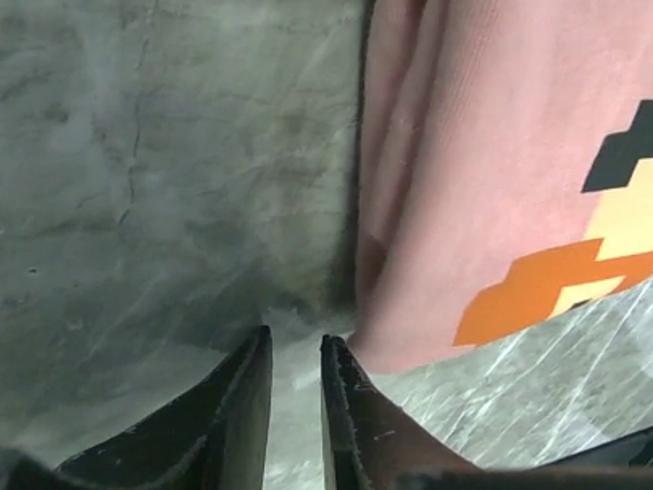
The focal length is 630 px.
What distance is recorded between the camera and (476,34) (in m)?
0.10

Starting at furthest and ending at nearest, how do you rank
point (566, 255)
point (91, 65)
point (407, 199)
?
point (566, 255) > point (407, 199) > point (91, 65)

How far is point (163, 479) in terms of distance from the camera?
6.2 cm

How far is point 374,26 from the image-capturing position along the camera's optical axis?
0.373ft

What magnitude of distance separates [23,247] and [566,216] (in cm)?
10.7

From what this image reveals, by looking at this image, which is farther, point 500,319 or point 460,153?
point 500,319

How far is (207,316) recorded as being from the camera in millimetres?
137

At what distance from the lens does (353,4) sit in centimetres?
11.2

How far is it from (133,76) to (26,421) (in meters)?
0.07

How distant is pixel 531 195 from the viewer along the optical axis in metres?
0.13

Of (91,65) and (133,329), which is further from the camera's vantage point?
(133,329)

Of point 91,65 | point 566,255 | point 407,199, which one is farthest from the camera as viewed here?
point 566,255

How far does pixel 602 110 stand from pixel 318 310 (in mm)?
77

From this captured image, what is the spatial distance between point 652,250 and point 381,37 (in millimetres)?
99

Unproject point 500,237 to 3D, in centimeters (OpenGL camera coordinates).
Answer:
(3.6, 0.1, -13.0)

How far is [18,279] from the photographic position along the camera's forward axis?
0.11 m

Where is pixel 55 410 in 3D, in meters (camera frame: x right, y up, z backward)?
(-0.056, -0.034, -0.129)

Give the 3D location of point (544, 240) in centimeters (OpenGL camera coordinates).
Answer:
(4.7, 0.1, -13.8)

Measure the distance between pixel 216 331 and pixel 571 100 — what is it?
86 millimetres

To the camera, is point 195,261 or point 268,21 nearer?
point 268,21

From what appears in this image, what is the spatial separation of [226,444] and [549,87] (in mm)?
78

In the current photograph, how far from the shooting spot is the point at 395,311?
137 millimetres

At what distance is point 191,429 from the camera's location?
86mm
